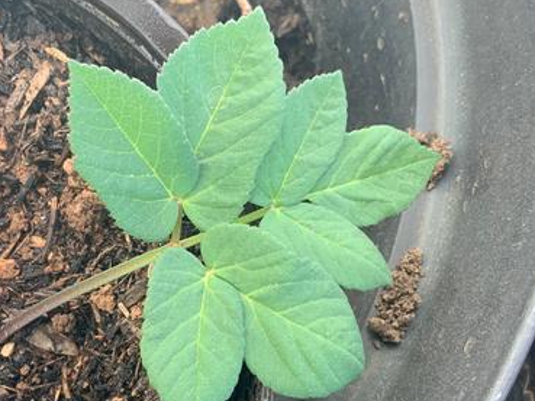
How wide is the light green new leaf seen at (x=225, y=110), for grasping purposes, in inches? 1.2 in.
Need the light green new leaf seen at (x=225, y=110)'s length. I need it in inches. 2.1 in.
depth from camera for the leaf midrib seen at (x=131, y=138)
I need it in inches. 11.5 in.
